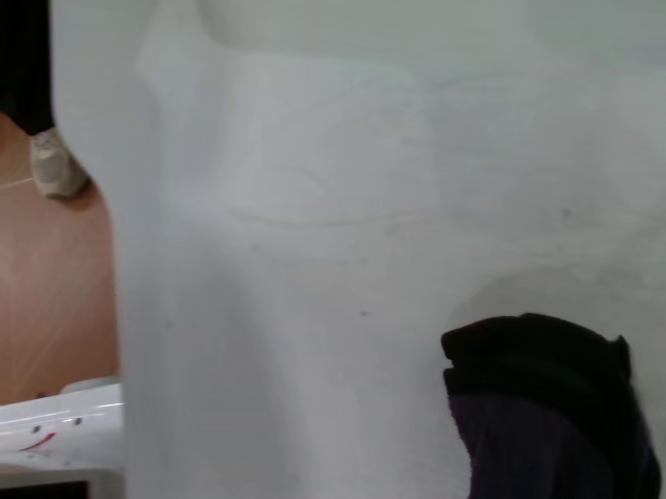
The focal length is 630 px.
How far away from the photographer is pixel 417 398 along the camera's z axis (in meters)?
0.29

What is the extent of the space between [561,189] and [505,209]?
0.03 m

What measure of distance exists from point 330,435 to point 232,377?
0.06 meters

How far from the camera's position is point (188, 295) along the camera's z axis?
1.107ft

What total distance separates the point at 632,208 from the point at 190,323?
0.22 metres

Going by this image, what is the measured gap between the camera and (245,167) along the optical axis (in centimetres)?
34.6

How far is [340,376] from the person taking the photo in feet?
1.01

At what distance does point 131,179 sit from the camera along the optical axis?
366 mm

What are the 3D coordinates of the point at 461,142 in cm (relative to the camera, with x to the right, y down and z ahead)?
(6.0, -5.4, 31.3)

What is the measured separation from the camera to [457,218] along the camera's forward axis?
0.30 meters

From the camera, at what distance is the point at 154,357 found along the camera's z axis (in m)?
0.33

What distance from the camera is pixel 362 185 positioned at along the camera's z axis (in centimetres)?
32.3

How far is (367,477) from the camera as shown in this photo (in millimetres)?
294

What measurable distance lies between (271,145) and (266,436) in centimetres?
15.3

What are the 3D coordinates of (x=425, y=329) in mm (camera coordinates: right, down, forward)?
(40, 37, 298)

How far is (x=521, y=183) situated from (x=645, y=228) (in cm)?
5.7

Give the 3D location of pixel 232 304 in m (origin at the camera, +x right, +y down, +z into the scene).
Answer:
(-0.056, 0.028, 0.330)

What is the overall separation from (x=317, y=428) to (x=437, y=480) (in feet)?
0.20
